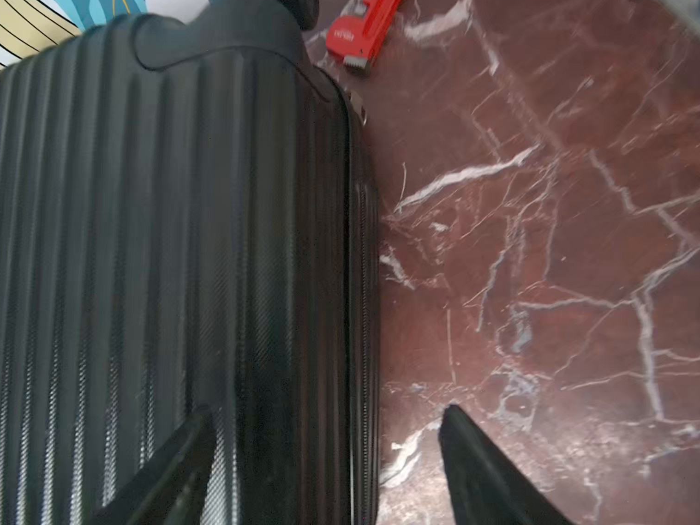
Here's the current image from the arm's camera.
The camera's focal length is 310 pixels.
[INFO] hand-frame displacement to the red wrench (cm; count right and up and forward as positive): 2.1, 11.6, 22.9
